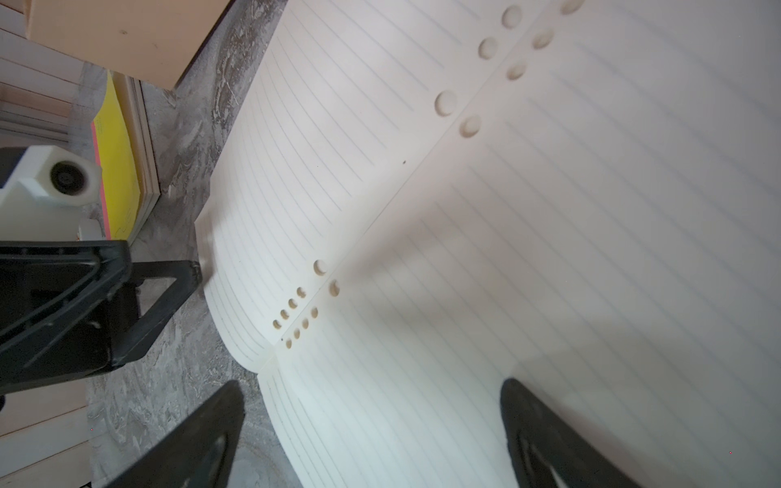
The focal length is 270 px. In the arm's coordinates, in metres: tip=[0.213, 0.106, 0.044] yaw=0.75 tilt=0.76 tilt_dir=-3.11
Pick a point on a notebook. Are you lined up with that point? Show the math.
Notebook: pixel (494, 199)
Where the gripper would land if lowered straight down: (417, 364)
Error right in the picture ≈ 0.032 m
Error up in the picture ≈ 0.066 m
Picture right, in the arm's axes = (cos(yaw), sin(yaw)) = (cos(0.75), sin(0.75)) = (0.732, 0.682)
Picture up, in the arm's axes = (-sin(yaw), cos(yaw)) = (-0.682, 0.732)
Move = error right × picture right + error up × picture up = 0.032 × (0.732, 0.682) + 0.066 × (-0.682, 0.732) = (-0.022, 0.070) m
New position = tip + move = (0.213, 0.106) + (-0.022, 0.070) = (0.191, 0.176) m
Length of the move = √((-0.022)² + 0.070²) = 0.073 m
Lined up (within 0.02 m)? 0.073 ≥ 0.02, so no
